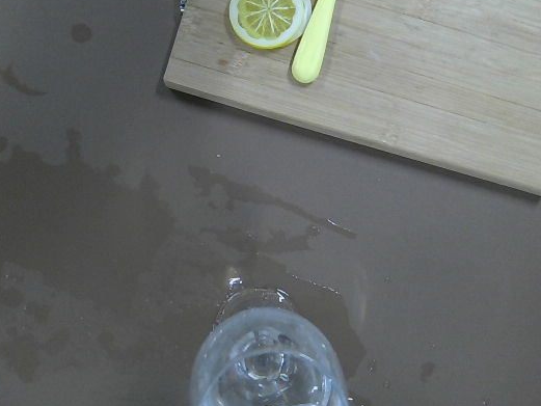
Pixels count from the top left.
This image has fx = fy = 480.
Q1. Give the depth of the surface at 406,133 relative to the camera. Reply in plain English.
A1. Around 38.7 cm.

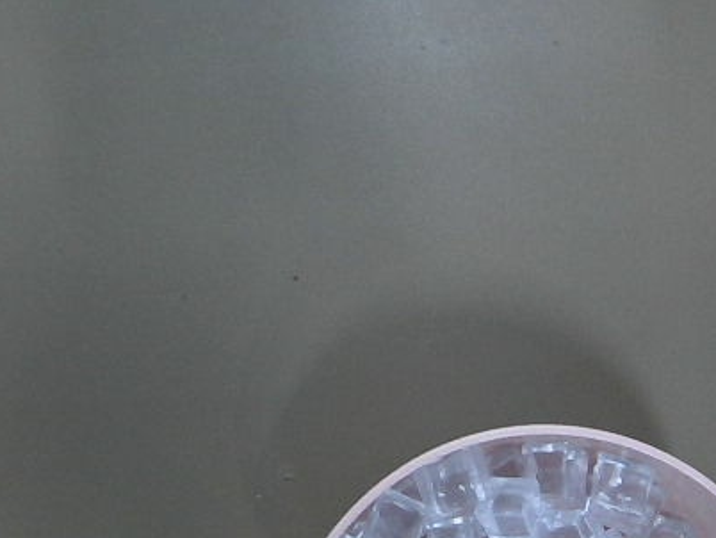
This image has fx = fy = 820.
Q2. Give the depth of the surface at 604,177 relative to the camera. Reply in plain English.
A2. Around 40.0 cm.

